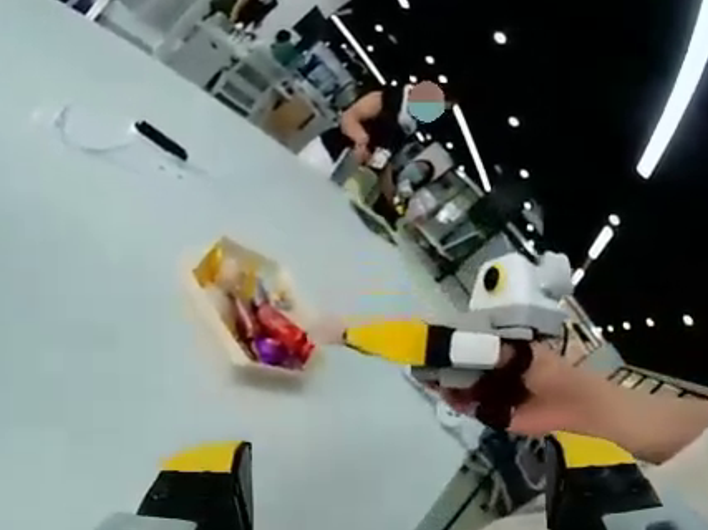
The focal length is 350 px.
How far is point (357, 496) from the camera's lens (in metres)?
0.336

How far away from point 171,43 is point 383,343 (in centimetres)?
179.6

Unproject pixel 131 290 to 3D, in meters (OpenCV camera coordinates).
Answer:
(-0.221, 0.023, 0.298)

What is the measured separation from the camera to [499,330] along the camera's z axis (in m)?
0.241

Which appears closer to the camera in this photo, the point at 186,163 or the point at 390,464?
the point at 390,464

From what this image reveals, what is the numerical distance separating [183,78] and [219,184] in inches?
20.54

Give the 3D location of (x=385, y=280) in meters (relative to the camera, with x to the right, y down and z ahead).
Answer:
(0.098, 0.049, 1.103)

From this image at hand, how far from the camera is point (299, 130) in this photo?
437.9cm

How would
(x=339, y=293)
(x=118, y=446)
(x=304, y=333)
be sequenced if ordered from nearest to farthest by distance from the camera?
(x=118, y=446)
(x=304, y=333)
(x=339, y=293)

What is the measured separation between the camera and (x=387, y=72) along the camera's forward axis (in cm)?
495.6

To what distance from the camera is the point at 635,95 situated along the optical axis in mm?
2001

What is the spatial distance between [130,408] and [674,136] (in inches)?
105.60

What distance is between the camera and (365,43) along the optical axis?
4869mm

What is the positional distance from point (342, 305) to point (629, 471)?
0.643 m

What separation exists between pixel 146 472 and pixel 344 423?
28.1cm

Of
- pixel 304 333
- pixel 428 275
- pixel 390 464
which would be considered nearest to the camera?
pixel 304 333

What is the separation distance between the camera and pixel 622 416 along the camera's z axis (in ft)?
0.681

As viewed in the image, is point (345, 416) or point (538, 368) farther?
point (345, 416)

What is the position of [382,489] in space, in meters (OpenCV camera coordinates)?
(0.028, 0.278, 0.373)

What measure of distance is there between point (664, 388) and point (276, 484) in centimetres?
570.2

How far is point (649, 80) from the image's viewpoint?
1.743 meters

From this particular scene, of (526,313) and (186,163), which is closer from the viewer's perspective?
(526,313)

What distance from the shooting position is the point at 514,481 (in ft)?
6.453
